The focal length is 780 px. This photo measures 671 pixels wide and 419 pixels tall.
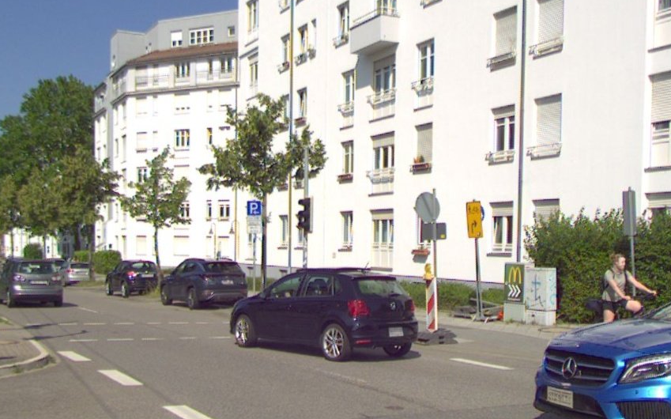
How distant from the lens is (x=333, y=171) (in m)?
33.9

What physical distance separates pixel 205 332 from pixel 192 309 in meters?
8.21

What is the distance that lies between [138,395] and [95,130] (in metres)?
73.2

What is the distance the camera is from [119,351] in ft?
43.3

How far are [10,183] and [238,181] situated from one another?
187 feet

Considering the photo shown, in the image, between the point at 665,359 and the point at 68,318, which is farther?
the point at 68,318

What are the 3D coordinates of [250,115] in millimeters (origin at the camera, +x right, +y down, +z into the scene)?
(-2492, -2593, 22907)

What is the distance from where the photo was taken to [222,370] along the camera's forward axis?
11.0 meters

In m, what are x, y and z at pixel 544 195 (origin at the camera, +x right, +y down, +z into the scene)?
(5.96, -0.36, 22.81)

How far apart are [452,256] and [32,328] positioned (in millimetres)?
14147

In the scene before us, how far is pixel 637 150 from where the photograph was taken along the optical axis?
20.1m

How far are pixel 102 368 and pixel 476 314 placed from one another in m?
12.4

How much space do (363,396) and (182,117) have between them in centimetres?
5733

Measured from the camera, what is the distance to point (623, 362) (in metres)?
6.31

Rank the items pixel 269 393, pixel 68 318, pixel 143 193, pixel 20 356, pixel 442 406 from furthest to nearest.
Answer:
pixel 143 193 > pixel 68 318 > pixel 20 356 > pixel 269 393 > pixel 442 406

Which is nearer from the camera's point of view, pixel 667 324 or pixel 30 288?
pixel 667 324

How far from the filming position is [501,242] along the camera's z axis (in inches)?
1039

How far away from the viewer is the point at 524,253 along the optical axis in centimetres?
2341

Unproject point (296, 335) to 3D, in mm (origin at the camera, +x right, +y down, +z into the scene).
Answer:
(-676, 2080, 13277)

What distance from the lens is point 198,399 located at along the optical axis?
8.45 meters

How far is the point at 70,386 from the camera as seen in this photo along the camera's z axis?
29.0 ft

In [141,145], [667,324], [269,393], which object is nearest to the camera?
[667,324]
